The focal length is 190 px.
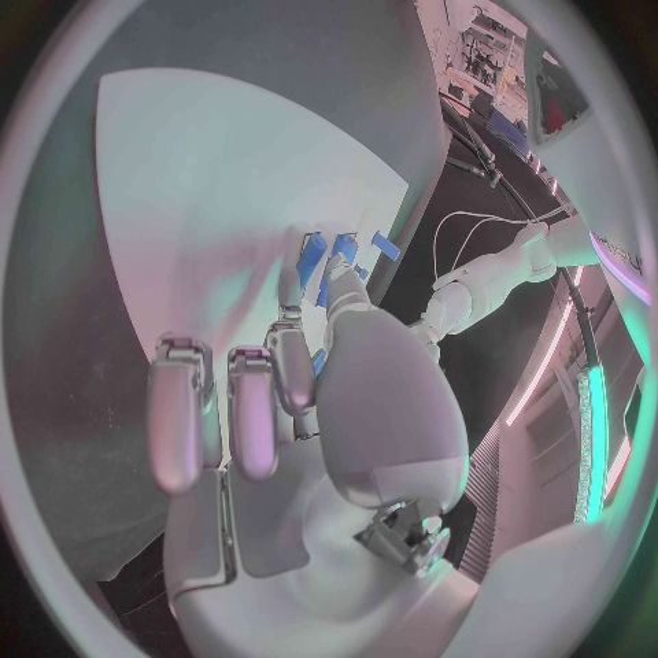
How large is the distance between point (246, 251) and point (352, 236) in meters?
0.108

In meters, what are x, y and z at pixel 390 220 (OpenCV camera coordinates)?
(0.118, -0.154, 0.295)

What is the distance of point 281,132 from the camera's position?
80 millimetres

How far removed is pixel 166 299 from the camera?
0.077m

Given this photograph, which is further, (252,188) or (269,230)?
(269,230)

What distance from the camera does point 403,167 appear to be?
23.5cm

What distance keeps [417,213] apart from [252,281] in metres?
0.568

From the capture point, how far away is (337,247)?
16.0 centimetres

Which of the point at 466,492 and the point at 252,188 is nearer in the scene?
the point at 252,188

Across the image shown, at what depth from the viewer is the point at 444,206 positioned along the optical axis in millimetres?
565

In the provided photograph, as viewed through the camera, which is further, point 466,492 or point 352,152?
point 466,492

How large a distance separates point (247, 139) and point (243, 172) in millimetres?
14

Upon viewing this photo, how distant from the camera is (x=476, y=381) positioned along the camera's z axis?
32.71 inches

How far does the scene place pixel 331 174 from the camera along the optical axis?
130 millimetres

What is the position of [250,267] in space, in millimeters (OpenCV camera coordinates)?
(-50, -33, 118)

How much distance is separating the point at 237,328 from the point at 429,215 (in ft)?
2.519

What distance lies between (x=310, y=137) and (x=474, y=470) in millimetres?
1609

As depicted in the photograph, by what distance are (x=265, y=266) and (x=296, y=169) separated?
5.9 cm

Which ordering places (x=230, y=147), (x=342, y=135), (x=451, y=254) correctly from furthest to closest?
1. (x=451, y=254)
2. (x=342, y=135)
3. (x=230, y=147)

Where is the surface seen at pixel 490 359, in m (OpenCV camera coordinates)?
(0.909, 0.136, 0.766)

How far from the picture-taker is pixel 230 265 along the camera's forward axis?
0.104 metres

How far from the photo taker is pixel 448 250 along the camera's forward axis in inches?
24.21

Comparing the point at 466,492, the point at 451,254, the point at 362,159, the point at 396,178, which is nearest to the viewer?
the point at 362,159
